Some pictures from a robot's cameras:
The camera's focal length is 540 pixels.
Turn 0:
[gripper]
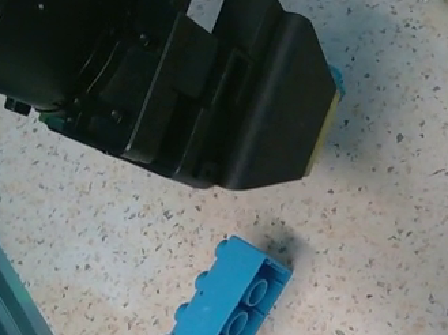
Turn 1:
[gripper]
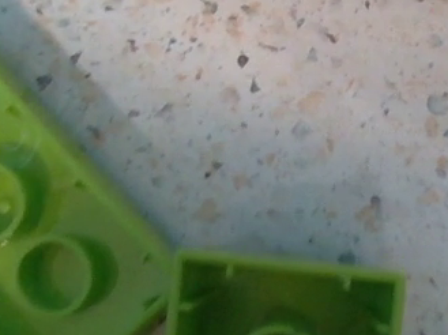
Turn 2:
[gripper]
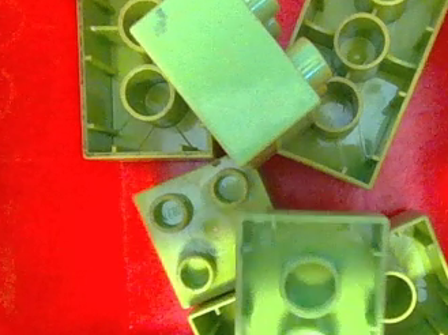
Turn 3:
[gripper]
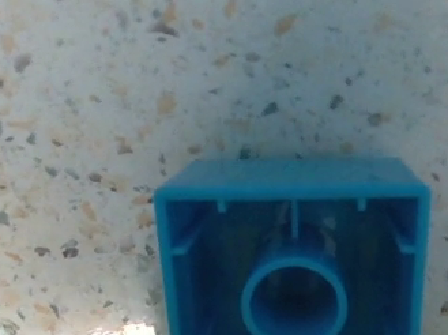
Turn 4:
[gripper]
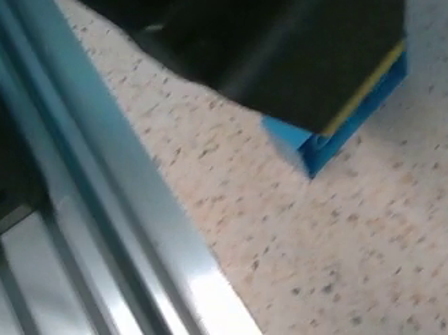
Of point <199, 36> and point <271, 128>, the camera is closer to point <199, 36>.
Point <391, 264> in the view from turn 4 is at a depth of 7.9in.
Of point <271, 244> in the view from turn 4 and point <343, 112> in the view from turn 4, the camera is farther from point <271, 244> in the view from turn 4.
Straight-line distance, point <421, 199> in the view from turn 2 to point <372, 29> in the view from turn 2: 1.9in.
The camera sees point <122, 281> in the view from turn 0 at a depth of 10.9in.
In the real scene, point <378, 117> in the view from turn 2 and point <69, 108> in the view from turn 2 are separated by 2.9in, point to point.
